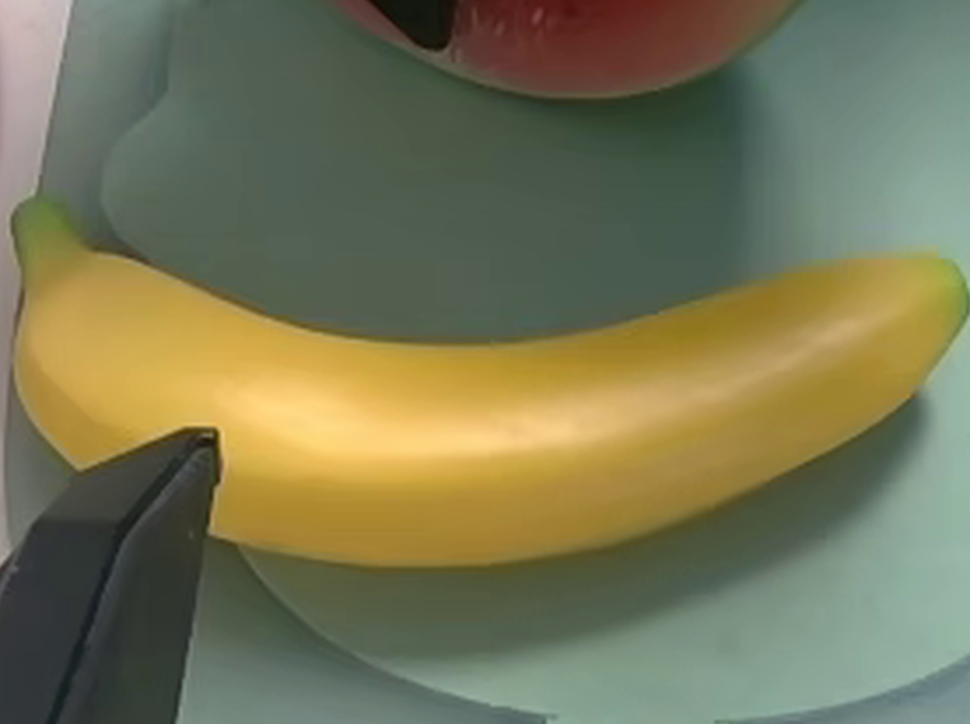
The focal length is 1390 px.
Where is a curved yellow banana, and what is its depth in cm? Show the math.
Location: (376, 452)
Opposite edges: (16, 371), (869, 425)
Apparent size = √((869 - 16)² + (425 - 371)²) = 855 px
Real size ≈ 12.5 cm
Depth = focal length · real size / apparent size = 1390 · 12.5 / 855 = 20.3 cm
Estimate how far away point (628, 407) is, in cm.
19.3
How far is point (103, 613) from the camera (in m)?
0.094
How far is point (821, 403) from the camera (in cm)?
19.4
